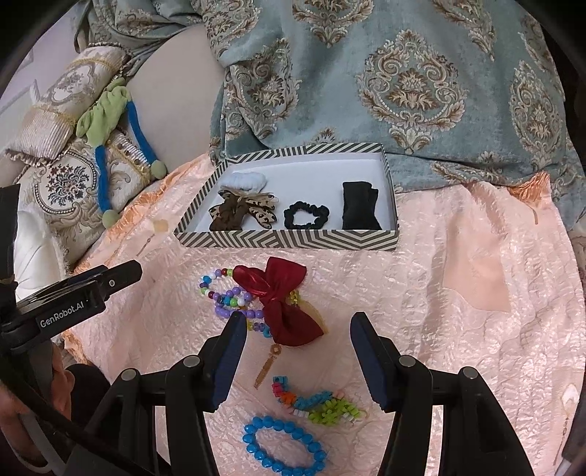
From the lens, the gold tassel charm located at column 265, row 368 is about 194 mm away.
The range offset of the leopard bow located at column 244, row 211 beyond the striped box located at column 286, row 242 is 51 mm.
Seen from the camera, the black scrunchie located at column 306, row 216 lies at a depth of 326 mm.
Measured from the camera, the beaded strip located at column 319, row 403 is 158 mm away.
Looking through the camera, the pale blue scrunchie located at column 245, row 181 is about 374 mm away.
